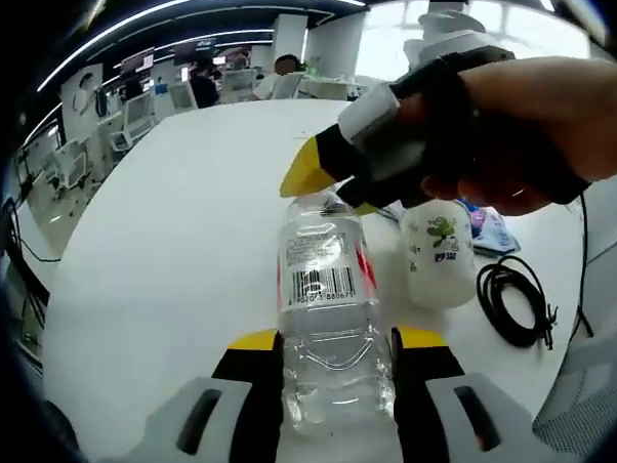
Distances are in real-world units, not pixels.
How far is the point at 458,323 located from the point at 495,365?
59 mm

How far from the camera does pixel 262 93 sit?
167.6 centimetres

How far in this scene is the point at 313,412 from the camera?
0.069 metres

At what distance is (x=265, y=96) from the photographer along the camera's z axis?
1.692 meters

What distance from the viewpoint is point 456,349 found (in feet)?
0.408

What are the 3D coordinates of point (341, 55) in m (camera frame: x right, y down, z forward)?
(0.617, -3.984, 3.668)

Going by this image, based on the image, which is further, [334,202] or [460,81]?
[334,202]

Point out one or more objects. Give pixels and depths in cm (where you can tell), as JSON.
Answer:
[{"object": "coiled black cable", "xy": [515, 298]}, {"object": "clear plastic water bottle", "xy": [325, 278]}, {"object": "white table", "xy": [176, 221], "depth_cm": 22.3}]

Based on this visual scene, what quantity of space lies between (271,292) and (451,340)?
154 mm

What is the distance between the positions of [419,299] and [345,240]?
8.3 centimetres

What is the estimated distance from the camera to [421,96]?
73 millimetres

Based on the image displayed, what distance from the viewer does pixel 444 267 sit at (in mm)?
126

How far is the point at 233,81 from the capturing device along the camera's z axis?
230.2cm

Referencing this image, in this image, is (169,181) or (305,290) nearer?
(305,290)

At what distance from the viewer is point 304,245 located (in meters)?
0.113

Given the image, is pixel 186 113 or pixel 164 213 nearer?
pixel 164 213

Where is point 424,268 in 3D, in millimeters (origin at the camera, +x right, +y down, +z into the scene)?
(81, 26, 134)

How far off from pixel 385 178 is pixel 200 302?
0.161 meters
